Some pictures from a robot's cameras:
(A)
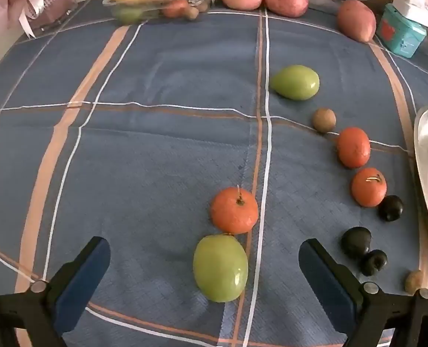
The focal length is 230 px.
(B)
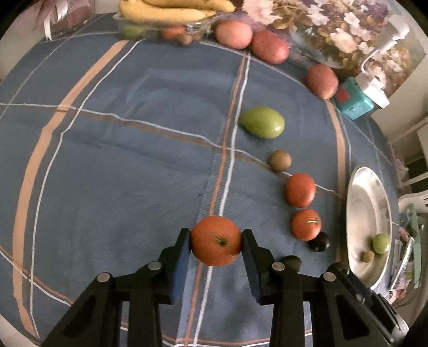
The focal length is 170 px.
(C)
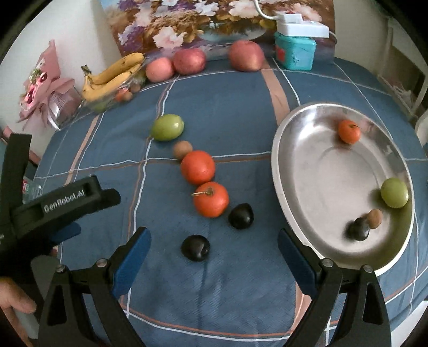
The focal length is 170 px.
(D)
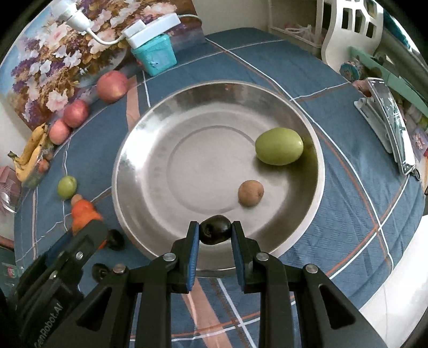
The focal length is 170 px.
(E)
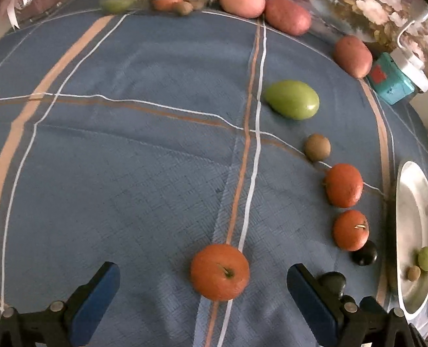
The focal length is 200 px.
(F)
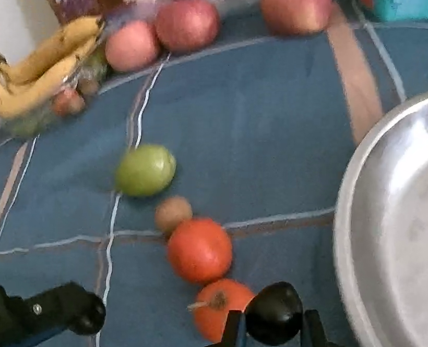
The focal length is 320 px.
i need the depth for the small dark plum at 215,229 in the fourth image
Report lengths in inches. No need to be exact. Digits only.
4
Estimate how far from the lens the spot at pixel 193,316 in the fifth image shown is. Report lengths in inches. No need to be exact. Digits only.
4
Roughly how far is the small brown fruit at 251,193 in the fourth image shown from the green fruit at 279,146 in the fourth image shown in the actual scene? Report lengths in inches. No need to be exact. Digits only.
2
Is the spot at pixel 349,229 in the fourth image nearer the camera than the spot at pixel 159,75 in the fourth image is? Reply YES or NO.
YES
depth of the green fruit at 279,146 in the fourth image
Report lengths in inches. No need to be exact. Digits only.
6
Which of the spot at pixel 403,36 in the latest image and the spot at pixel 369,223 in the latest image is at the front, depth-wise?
spot at pixel 369,223 in the latest image
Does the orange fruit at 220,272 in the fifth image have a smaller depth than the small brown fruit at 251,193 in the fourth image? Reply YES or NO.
YES
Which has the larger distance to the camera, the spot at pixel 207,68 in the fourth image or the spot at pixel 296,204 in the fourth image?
spot at pixel 207,68 in the fourth image
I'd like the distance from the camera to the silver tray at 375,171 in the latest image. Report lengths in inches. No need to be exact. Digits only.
7
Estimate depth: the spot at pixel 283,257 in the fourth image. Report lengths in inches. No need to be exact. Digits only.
5
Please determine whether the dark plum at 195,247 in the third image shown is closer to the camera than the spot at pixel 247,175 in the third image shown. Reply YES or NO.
YES
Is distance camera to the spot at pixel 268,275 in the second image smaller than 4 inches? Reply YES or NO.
YES
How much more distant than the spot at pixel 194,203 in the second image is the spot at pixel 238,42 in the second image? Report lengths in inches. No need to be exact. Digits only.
4
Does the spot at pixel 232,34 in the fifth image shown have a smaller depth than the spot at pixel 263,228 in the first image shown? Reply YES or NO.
NO
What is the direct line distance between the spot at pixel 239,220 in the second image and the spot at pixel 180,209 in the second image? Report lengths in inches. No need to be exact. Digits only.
2
